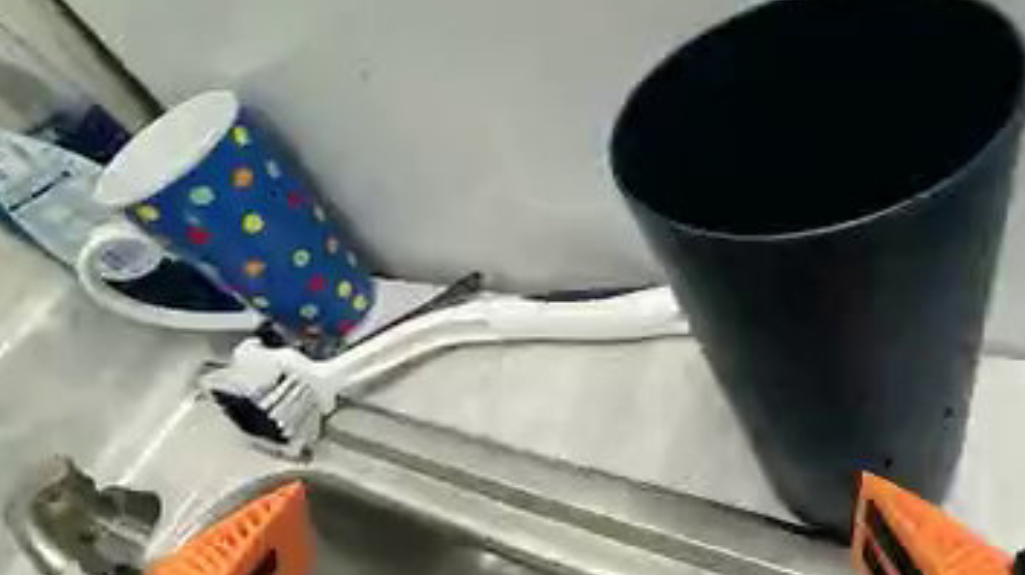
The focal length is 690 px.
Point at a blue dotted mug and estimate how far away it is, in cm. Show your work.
Location: (254, 225)
Opposite edges: (209, 280), (297, 161)
Span in the image = sqrt((297 - 209)^2 + (280 - 161)^2) = 148 px
True span: about 8.3 cm
Depth = focal length * true span / span in the image = 690 * 8.3 / 148 = 38.7 cm
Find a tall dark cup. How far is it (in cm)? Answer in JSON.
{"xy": [855, 286], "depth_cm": 14.5}
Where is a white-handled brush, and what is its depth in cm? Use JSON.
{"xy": [492, 326], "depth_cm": 37.3}
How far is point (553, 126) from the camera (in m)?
0.29
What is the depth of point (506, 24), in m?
0.26
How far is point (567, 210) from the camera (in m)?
0.33
